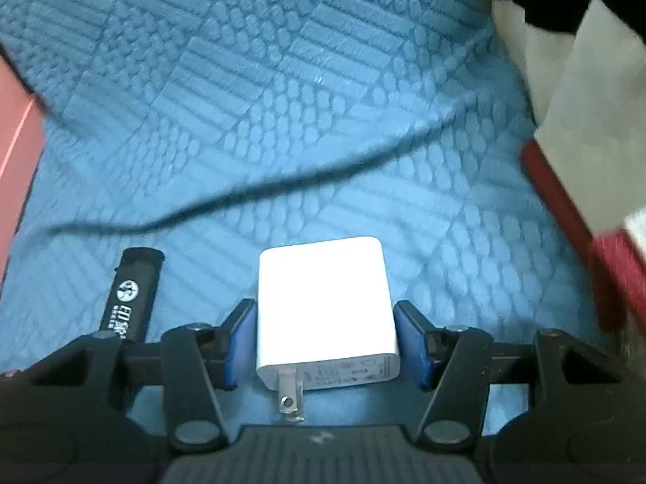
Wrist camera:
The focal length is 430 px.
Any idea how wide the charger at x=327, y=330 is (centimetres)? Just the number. 4
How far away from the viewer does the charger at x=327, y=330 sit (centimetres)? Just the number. 12
